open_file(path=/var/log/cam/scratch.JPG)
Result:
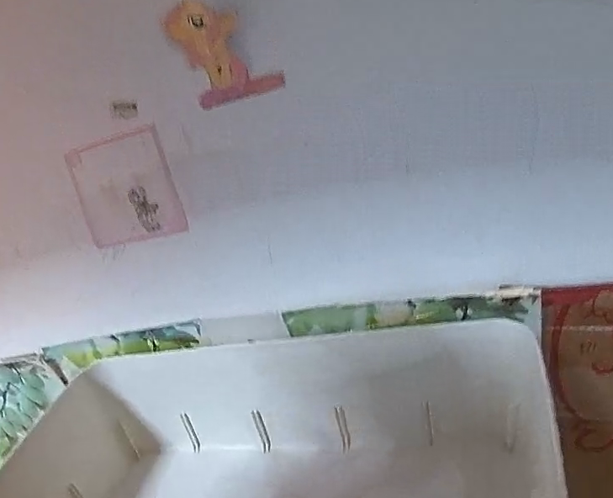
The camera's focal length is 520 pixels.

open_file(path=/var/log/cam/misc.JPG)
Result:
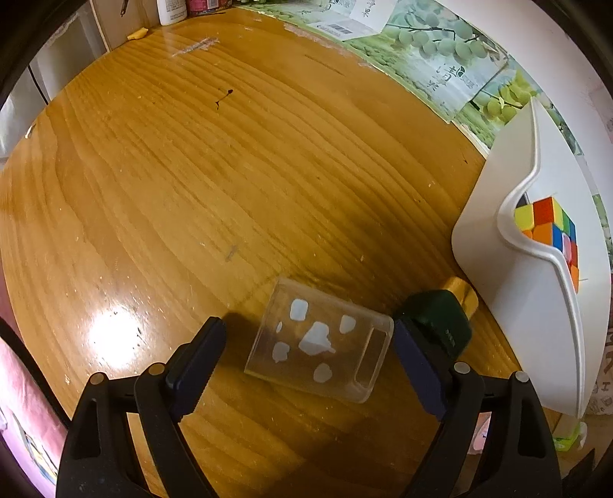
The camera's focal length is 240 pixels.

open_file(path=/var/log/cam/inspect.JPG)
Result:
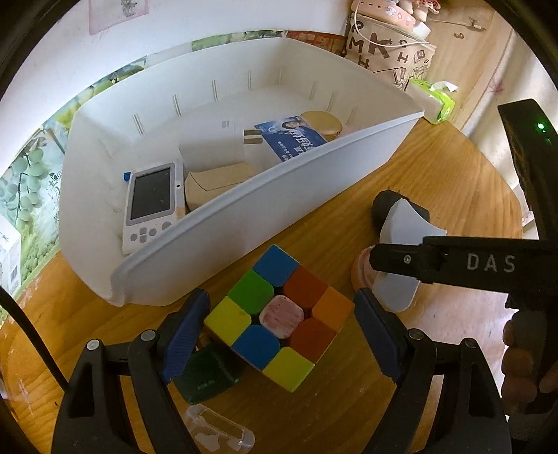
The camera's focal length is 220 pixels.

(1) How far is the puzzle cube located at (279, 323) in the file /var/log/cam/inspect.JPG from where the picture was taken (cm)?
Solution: 9.3 centimetres.
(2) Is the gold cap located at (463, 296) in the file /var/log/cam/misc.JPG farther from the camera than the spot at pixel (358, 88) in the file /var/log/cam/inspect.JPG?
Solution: No.
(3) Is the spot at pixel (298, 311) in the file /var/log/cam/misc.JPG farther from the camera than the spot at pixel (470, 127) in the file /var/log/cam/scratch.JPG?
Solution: No.
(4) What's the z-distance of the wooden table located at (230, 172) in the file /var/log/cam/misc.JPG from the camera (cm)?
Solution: 13.4 centimetres.
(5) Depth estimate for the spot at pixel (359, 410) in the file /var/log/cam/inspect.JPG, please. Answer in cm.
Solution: 11.3 centimetres.
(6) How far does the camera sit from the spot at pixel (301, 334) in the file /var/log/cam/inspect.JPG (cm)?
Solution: 9.2 centimetres.
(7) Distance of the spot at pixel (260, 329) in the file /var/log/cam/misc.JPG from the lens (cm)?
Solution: 12.0 centimetres.
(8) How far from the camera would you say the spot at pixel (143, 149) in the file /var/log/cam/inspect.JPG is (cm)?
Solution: 21.0 centimetres.
